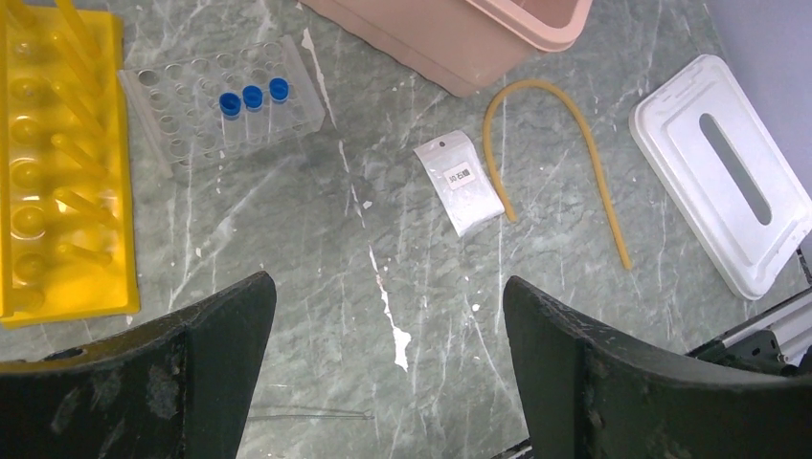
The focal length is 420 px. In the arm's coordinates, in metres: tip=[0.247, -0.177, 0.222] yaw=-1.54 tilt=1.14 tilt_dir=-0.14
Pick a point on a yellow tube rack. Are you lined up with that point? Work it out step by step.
Yellow tube rack: at (66, 193)
Going straight down, the gripper lands at: (309, 304)
Error right in the image ≈ -0.152 m
Error up in the image ≈ 0.056 m
Image right, in the arm's axes = (cos(yaw), sin(yaw)) = (cos(-1.54), sin(-1.54)) = (0.031, -1.000)
Image up, in the arm's axes = (-sin(yaw), cos(yaw)) = (1.000, 0.031)
Move = error right * image right + error up * image up = -0.152 * (0.031, -1.000) + 0.056 * (1.000, 0.031) = (0.051, 0.154) m
Target = tip + move = (0.247, -0.177) + (0.051, 0.154) = (0.298, -0.023) m
Length of the move = sqrt(0.051^2 + 0.154^2) = 0.162 m
Lined up (within 0.02 m)? 0.162 >= 0.02, so no
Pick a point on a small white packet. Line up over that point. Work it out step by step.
Small white packet: at (446, 155)
Going straight down, the gripper lands at: (309, 304)
Error right in the image ≈ 0.122 m
Error up in the image ≈ 0.147 m
Image right, in the arm's axes = (cos(yaw), sin(yaw)) = (cos(-1.54), sin(-1.54)) = (0.031, -1.000)
Image up, in the arm's axes = (-sin(yaw), cos(yaw)) = (1.000, 0.031)
Move = error right * image right + error up * image up = 0.122 * (0.031, -1.000) + 0.147 * (1.000, 0.031) = (0.151, -0.117) m
Target = tip + move = (0.247, -0.177) + (0.151, -0.117) = (0.398, -0.294) m
Length of the move = sqrt(0.151^2 + (-0.117)^2) = 0.191 m
Lined up before the move (within 0.02 m)? 0.191 >= 0.02, so no
